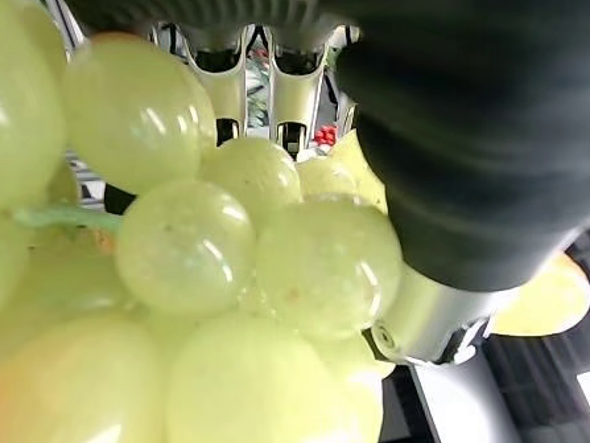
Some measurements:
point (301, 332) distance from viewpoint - 7.7 centimetres
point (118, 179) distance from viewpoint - 8.2 centimetres
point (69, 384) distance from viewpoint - 6.2 centimetres
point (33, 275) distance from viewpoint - 7.8 centimetres
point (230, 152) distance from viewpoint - 9.8 centimetres
